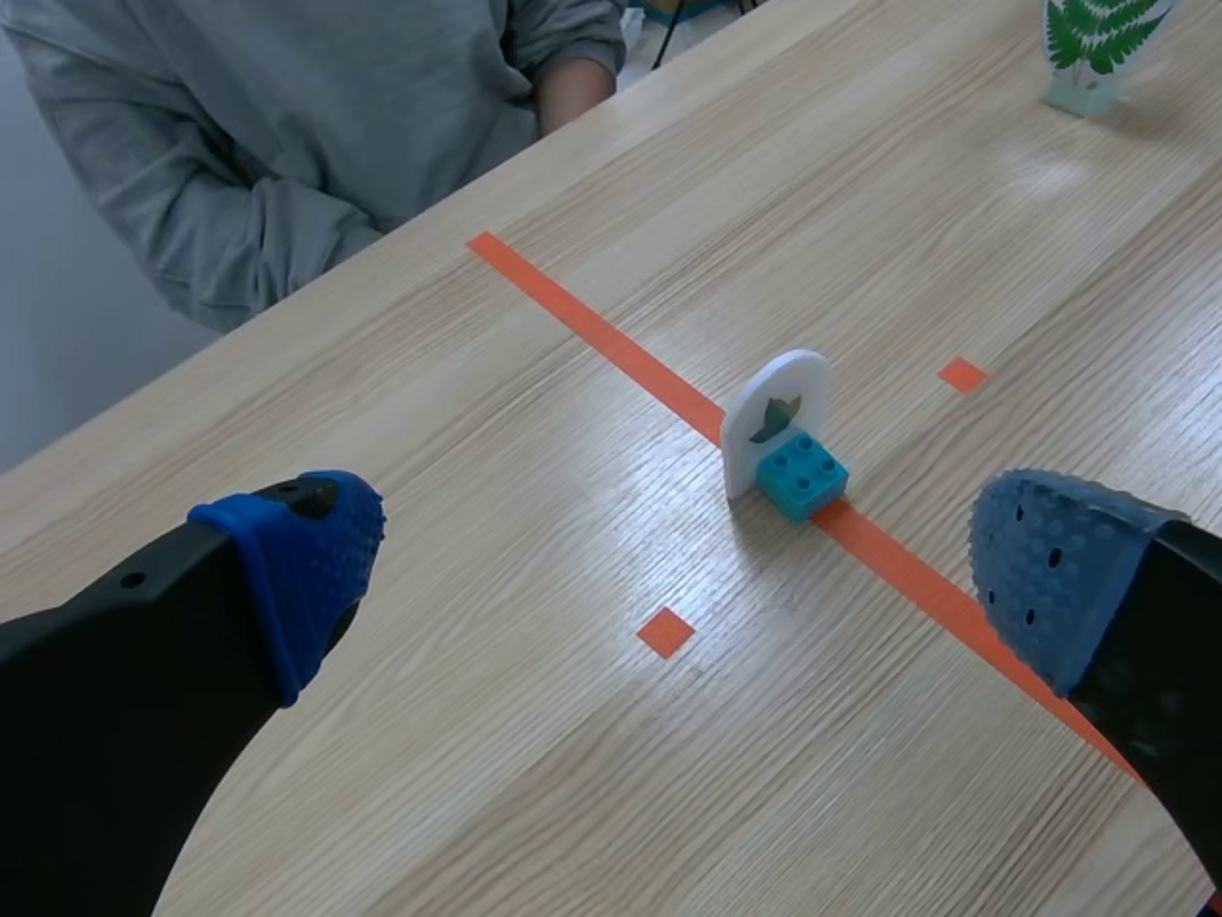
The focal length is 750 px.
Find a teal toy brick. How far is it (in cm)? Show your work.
Location: (799, 476)
Endpoints: (775, 449), (826, 503)
Apparent size = √((826 − 775)² + (503 − 449)²) = 74 px
True size ≈ 3.6 cm
Depth = focal length × true size / apparent size = 750 × 3.6 / 74 = 36.5 cm
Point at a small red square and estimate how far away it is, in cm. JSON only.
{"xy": [669, 631], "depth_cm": 35.6}
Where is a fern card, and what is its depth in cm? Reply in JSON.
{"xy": [1096, 39], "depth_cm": 48.6}
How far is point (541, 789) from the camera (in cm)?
32.5
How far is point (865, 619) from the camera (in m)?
0.34
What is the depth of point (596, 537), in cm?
39.2
